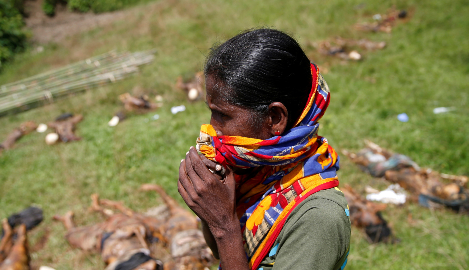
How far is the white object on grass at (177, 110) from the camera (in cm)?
682.8
